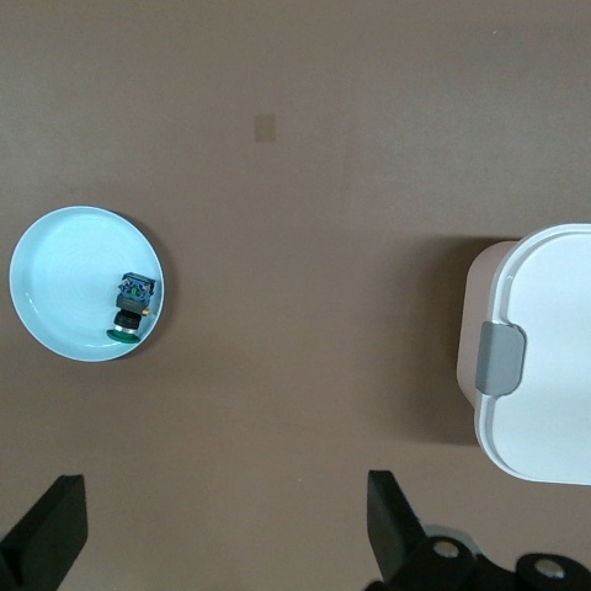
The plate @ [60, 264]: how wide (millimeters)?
It measures about 187 mm.
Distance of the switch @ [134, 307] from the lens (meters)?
It's roughly 0.547 m from the lens.
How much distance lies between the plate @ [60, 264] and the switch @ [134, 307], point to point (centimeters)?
11.3 cm
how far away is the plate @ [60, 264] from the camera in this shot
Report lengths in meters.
The plate @ [60, 264] sits about 0.574 m away.
